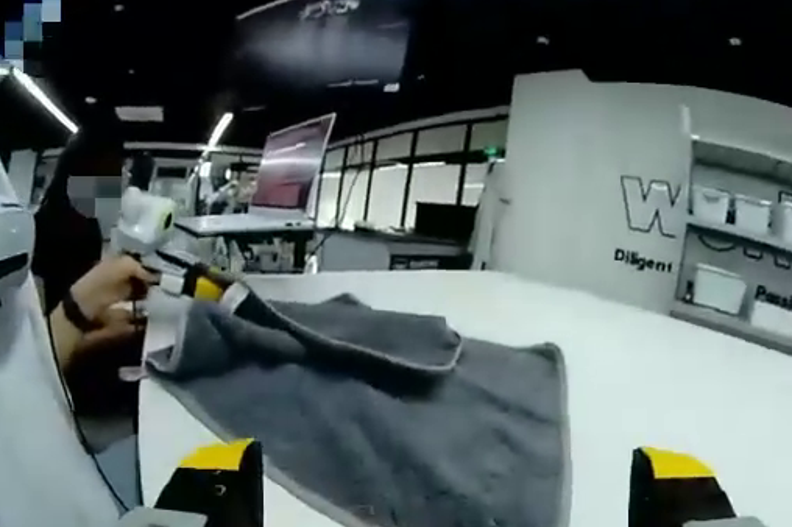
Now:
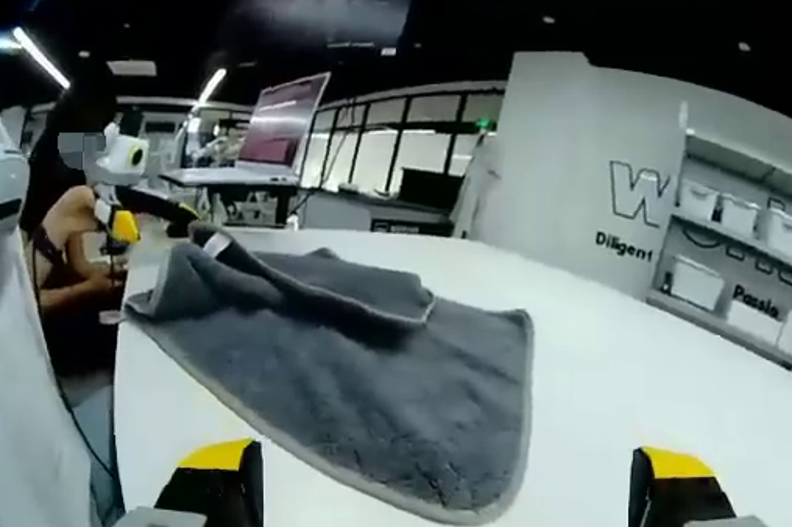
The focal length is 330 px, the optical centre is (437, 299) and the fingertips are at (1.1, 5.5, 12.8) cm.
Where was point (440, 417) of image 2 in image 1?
[474, 467]
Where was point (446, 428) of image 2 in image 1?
[481, 479]
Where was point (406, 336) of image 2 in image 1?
[434, 384]
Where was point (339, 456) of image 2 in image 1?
[375, 516]
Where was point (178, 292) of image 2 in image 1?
[198, 350]
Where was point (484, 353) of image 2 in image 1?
[515, 394]
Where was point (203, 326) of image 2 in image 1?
[225, 383]
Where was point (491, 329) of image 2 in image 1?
[522, 368]
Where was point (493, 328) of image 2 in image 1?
[523, 366]
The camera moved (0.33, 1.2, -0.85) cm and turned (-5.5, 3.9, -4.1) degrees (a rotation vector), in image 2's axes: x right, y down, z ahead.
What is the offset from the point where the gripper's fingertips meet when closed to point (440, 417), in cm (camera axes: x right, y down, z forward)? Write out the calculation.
Match in image 1: (474, 467)
Lens distortion: too large to triangulate
Depth by eye ≈ 21.7 cm
Right of the camera ≈ 0.2 cm
Down from the camera ≈ 8.1 cm
Offset = (right, down, depth) - fingertips = (0.2, 8.1, 21.7) - (1.1, 5.5, 12.8) = (-0.9, 2.6, 8.9) cm
Between the fingers? no
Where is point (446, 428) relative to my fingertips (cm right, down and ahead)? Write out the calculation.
Match in image 1: (481, 479)
Lens distortion: too large to triangulate
Depth by eye ≈ 20.6 cm
Right of the camera ≈ 0.6 cm
Down from the camera ≈ 8.5 cm
Offset = (right, down, depth) - fingertips = (0.6, 8.5, 20.6) - (1.1, 5.5, 12.8) = (-0.5, 3.0, 7.8) cm
Between the fingers? no
